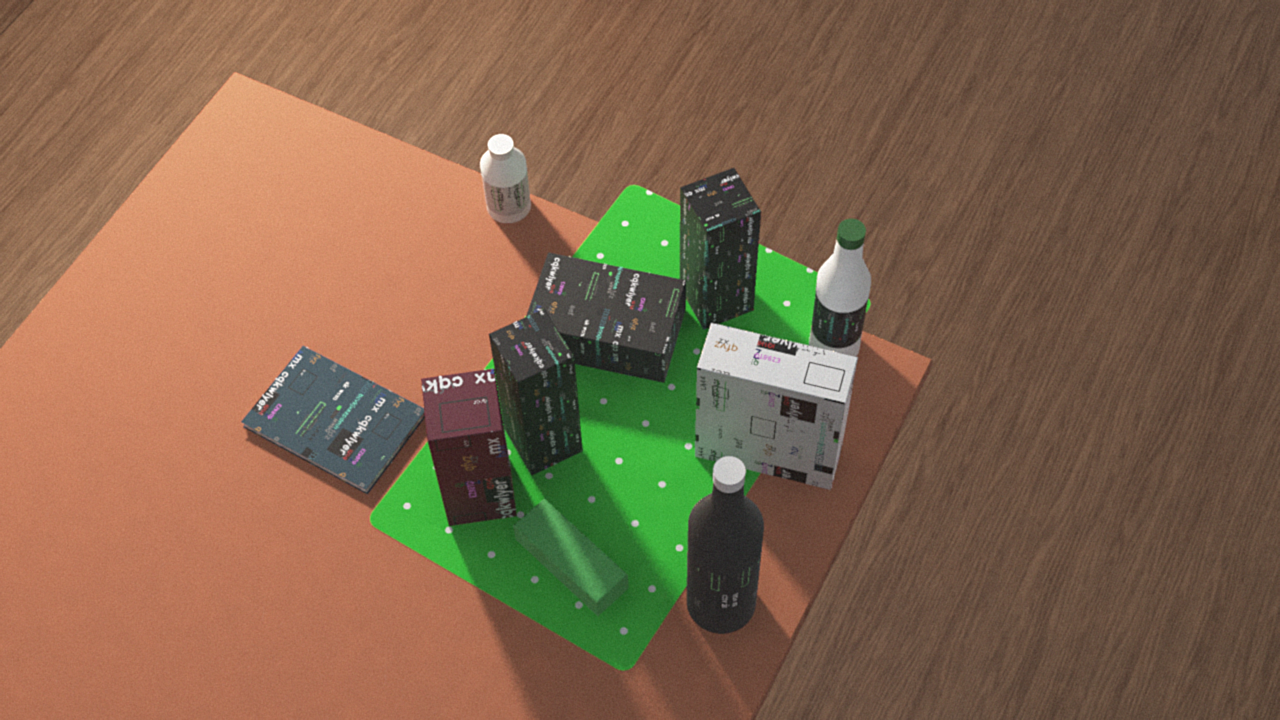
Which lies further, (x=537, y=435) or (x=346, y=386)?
(x=346, y=386)

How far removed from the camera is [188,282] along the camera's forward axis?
2066 mm

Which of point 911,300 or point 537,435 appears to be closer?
point 537,435

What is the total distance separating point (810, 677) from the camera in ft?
8.936

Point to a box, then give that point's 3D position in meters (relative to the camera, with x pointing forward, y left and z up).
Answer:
(537, 391), at (1.775, 0.108, -0.033)

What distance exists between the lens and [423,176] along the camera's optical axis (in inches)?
84.58

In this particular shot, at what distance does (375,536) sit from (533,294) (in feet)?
1.102

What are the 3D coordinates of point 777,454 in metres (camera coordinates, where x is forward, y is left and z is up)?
(1.866, -0.153, -0.105)

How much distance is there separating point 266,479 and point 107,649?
253 mm

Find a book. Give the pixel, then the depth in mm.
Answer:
(334,419), 1946 mm

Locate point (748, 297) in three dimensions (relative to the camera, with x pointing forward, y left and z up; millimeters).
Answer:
(2000, -129, 74)

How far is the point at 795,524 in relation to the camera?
1.879 metres

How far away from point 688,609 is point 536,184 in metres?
1.590

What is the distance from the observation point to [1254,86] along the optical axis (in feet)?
11.054

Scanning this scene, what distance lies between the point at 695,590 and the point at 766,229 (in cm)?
154.2

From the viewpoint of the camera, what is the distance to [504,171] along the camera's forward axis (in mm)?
2030

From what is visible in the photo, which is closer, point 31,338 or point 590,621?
point 590,621

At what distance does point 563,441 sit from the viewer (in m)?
1.889

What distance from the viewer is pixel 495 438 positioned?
1734mm
